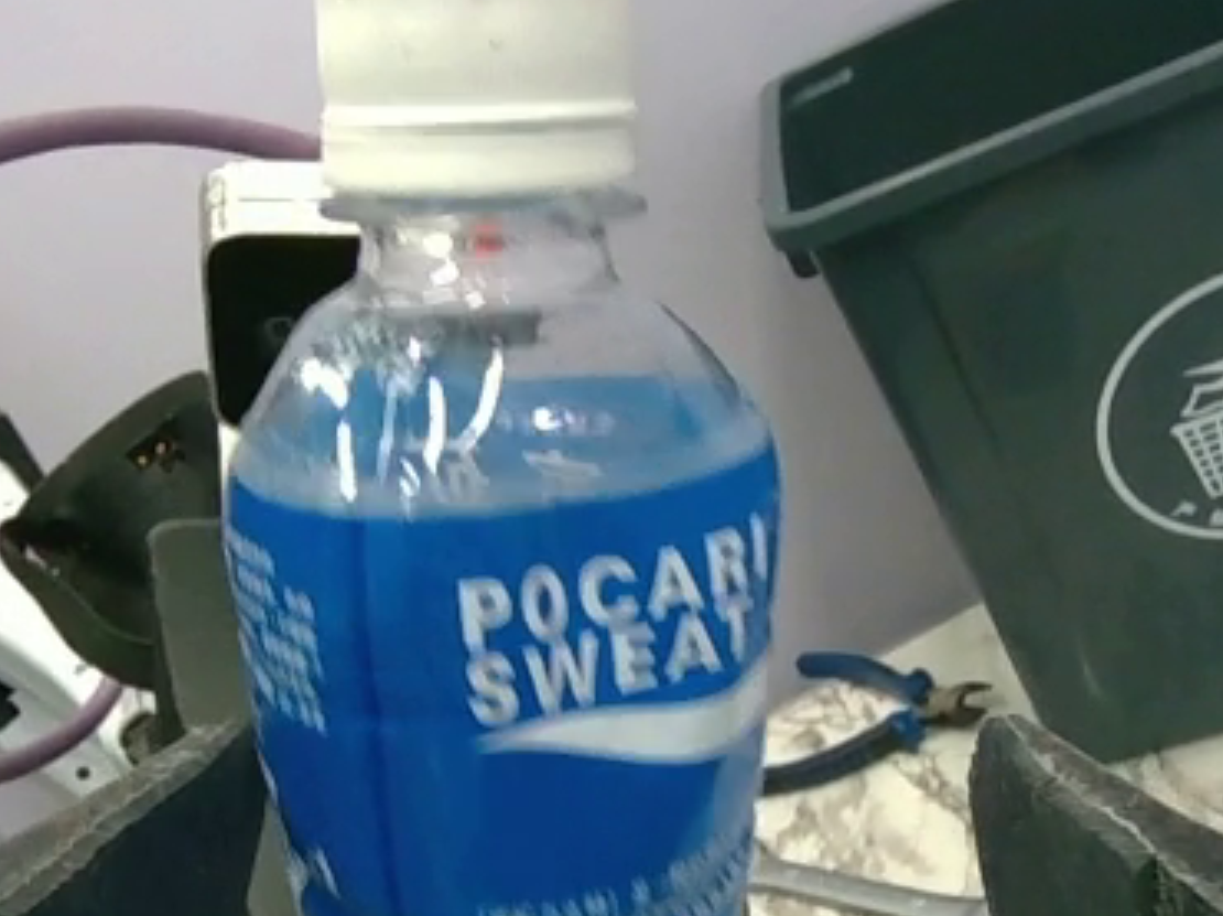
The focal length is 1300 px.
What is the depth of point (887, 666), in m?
0.802
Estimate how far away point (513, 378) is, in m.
0.114
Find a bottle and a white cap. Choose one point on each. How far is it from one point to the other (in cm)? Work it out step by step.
Bottle: at (504, 484), depth ≈ 11.0 cm
White cap: at (474, 57), depth ≈ 10.9 cm
Difference in the image plane ≈ 3.6 cm
Depth difference = 11.0 − 10.9 = 0.1 cm
Distance = √(difference in the image plane² + depth difference²) = √(3.6² + 0.1²) = 3.6 cm
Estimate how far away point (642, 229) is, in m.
0.736
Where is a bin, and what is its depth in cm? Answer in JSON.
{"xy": [1194, 223], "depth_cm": 49.2}
